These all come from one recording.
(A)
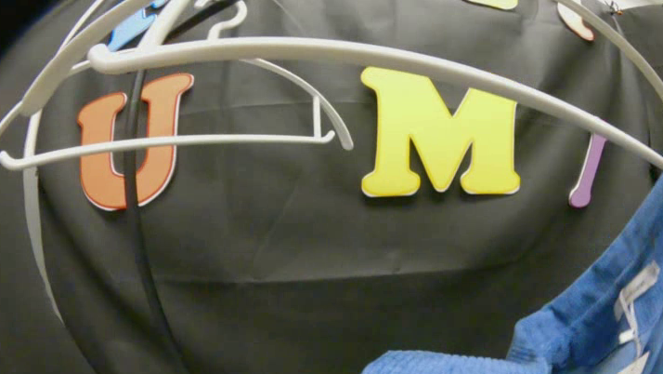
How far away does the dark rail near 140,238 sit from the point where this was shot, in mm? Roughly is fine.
312 mm.
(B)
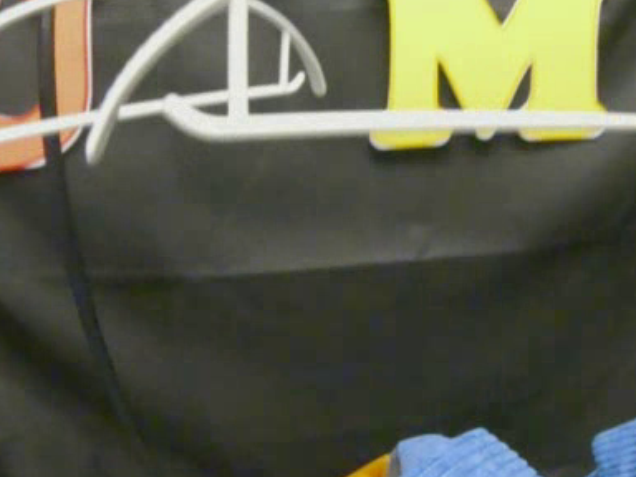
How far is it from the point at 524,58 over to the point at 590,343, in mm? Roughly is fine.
501 mm.
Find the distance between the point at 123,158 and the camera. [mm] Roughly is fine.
625 mm.
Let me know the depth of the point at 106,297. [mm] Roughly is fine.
676 mm.
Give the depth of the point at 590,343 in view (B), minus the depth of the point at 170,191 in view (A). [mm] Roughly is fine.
230 mm.
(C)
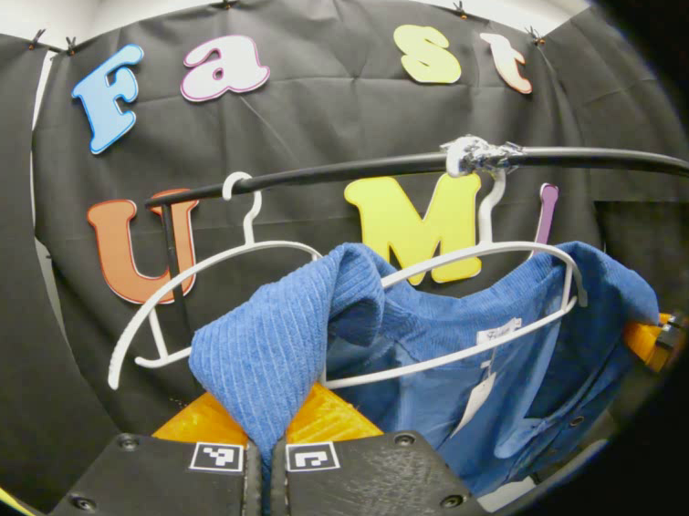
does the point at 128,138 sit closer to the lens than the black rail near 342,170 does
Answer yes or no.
No.
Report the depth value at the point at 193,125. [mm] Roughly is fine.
517 mm.
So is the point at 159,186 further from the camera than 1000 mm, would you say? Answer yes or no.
No.
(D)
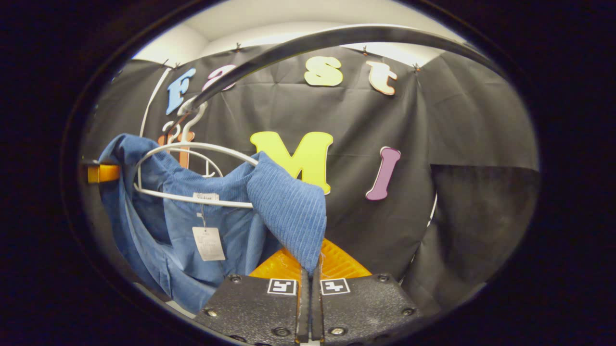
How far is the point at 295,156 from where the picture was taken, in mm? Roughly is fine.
609 mm.
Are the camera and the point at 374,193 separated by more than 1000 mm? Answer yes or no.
No.
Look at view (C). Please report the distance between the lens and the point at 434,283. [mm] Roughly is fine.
712 mm.
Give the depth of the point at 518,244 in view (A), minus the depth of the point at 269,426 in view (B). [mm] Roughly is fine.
-216 mm.
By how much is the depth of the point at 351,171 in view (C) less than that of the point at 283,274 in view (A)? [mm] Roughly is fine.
280 mm.
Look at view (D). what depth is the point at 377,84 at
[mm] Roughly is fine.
634 mm.
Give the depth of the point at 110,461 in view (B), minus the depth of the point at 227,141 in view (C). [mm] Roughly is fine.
254 mm.
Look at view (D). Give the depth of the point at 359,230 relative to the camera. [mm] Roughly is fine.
661 mm.
